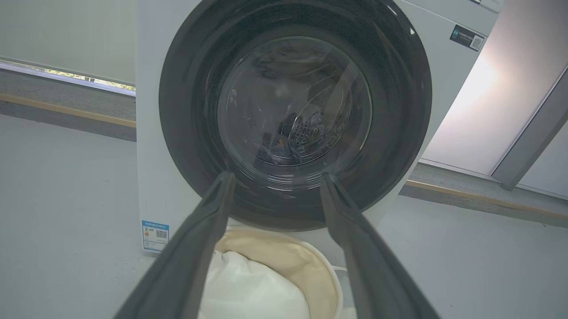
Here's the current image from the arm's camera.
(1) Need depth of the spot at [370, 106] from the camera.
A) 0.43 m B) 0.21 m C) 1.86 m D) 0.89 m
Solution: A) 0.43 m
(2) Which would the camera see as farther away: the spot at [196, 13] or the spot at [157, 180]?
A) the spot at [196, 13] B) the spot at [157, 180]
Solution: B) the spot at [157, 180]
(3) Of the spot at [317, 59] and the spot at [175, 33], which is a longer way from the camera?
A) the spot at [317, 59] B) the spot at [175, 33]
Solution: A) the spot at [317, 59]
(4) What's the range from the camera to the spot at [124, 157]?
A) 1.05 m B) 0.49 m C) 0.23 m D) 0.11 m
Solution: A) 1.05 m
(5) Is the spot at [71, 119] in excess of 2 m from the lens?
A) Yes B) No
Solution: B) No
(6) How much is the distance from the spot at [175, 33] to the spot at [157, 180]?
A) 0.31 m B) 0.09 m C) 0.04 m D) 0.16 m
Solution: A) 0.31 m
